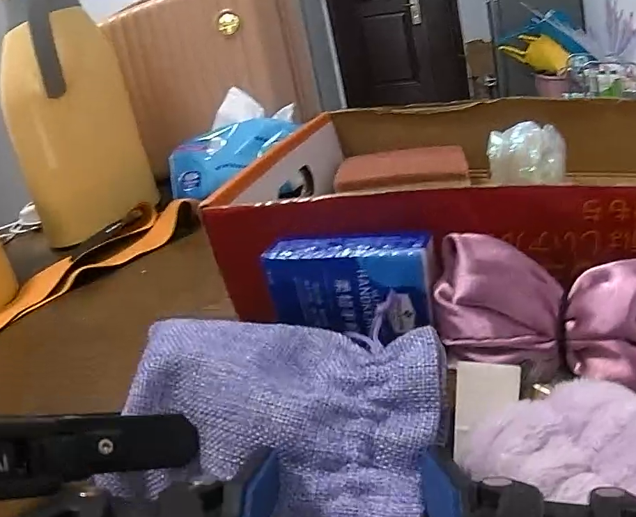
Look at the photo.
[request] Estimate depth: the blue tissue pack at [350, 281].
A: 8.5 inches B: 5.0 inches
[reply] A: 8.5 inches
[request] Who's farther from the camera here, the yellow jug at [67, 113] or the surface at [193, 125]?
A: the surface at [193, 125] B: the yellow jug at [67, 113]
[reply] A: the surface at [193, 125]
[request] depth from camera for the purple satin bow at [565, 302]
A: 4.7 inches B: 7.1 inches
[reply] B: 7.1 inches
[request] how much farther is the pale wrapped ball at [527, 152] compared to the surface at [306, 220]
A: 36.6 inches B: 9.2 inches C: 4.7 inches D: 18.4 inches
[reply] C: 4.7 inches
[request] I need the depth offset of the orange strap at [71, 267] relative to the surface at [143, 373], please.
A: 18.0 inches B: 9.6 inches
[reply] B: 9.6 inches
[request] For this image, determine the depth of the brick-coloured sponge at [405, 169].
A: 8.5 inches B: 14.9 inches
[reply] B: 14.9 inches
